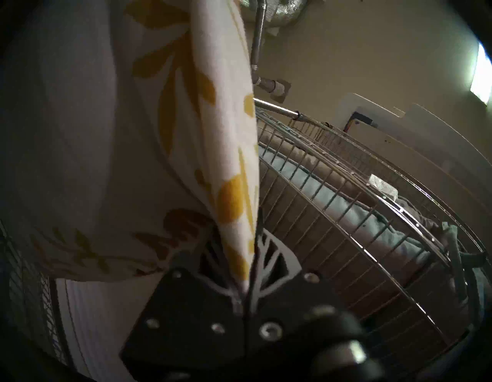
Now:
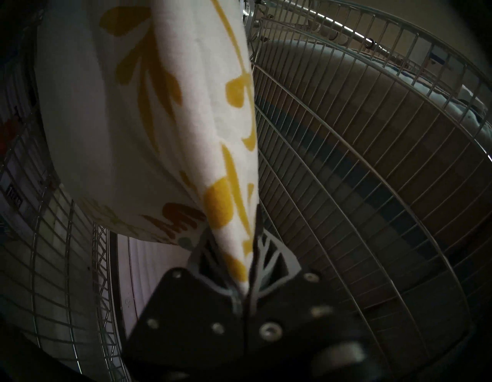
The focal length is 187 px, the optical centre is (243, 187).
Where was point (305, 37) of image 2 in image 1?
hidden
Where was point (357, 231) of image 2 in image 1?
hidden
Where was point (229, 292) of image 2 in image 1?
on the gripper
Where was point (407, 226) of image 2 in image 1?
hidden
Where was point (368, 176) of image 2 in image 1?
hidden
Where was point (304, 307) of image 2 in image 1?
on the gripper
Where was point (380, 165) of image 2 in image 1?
hidden
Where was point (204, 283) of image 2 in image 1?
on the gripper
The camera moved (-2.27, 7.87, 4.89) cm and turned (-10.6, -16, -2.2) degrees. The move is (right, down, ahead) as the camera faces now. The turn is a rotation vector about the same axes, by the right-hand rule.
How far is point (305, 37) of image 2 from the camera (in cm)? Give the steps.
In image 1: hidden, so can't triangulate
Depth by eye ~ 25.9 cm
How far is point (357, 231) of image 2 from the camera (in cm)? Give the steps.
In image 1: hidden, so can't triangulate
Depth by eye ~ 23.6 cm
